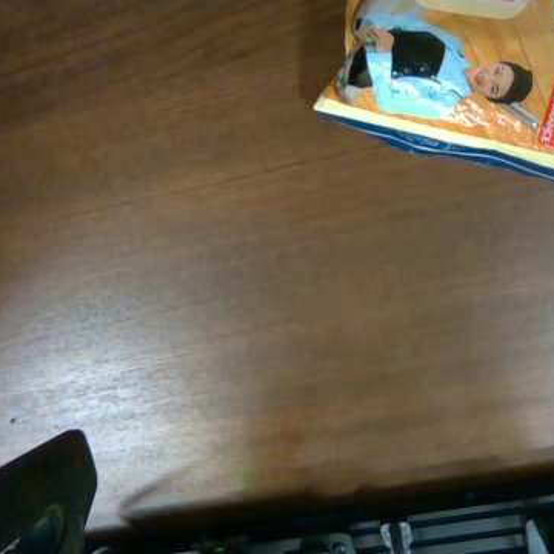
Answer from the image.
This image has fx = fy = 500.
Operator: In which direction and by how much should the end effector translate sideways to align with the packet at 467,77?
Robot: About 5.4 centimetres to the right.
Operator: In this wrist-cam shot, should you move up or down to point straight at the packet at 467,77?
Robot: In the picture, up.
Operator: How far does the hand need to go straight ahead to be even with the packet at 467,77?
Robot: About 16.3 centimetres along the axis.
